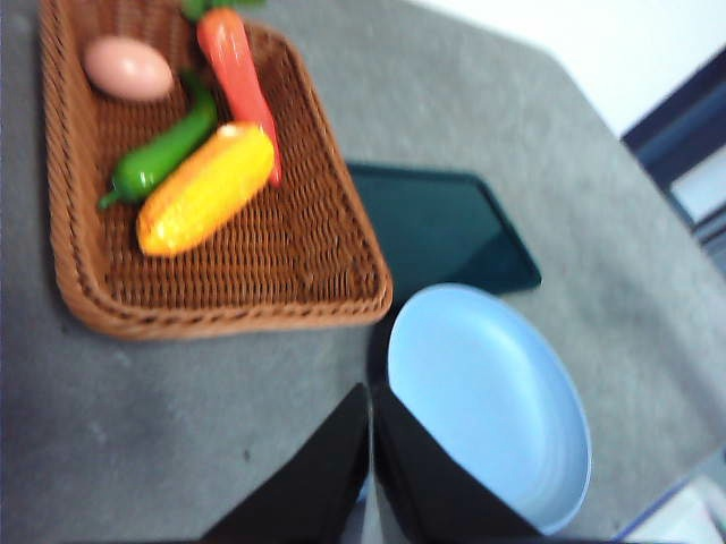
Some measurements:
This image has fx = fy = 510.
Were the corn moved across to the gripper's other side, would it appear left of the gripper in the image?
=> No.
To push the green pepper at (140, 172) off the farther of the photo's left and right edges, which side of it do I poke, right or left?
=> Left.
